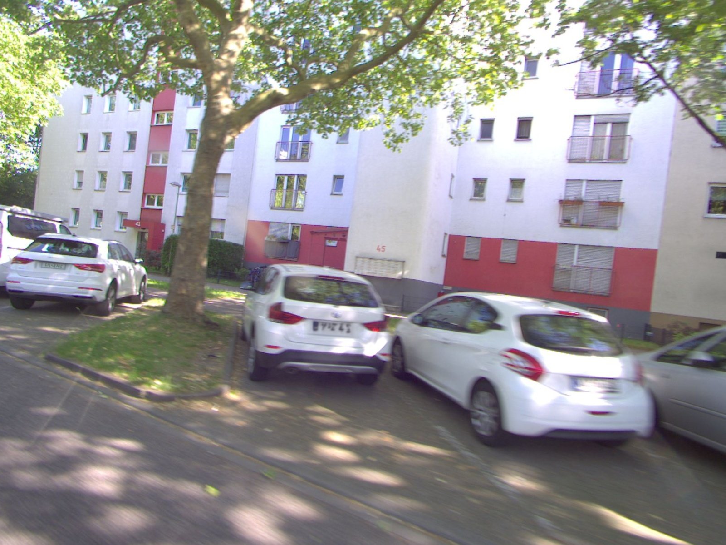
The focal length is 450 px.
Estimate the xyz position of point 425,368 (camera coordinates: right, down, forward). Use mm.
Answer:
(838, 1233, 5957)

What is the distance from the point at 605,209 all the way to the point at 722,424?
56.3 ft

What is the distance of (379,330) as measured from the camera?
5.65m

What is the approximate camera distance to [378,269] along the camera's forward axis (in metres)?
18.8

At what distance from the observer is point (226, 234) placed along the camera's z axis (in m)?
27.5

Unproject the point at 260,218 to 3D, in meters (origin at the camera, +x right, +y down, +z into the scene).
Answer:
(-6.11, -3.09, 26.71)

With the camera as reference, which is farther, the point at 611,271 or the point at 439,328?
the point at 611,271

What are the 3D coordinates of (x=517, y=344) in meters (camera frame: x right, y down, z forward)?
(1.51, 0.68, 4.40)

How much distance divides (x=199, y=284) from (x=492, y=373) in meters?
5.57

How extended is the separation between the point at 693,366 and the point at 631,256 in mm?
16224

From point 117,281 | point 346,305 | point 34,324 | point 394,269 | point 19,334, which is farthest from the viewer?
point 394,269

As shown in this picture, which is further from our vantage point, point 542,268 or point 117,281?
point 542,268

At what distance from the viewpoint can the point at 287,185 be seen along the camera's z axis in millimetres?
30184

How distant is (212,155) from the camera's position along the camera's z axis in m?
7.88

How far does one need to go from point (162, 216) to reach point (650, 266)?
27731 millimetres

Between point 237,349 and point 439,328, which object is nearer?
point 439,328

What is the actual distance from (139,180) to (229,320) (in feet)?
82.3

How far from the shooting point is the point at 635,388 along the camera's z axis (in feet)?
14.4

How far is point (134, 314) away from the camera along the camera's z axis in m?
9.66

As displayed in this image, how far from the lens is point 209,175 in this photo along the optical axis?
7.92 metres

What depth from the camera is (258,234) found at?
1052 inches

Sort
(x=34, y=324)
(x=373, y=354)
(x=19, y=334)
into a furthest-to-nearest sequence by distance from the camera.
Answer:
(x=34, y=324) → (x=19, y=334) → (x=373, y=354)

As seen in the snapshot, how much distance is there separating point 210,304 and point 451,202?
42.7 ft
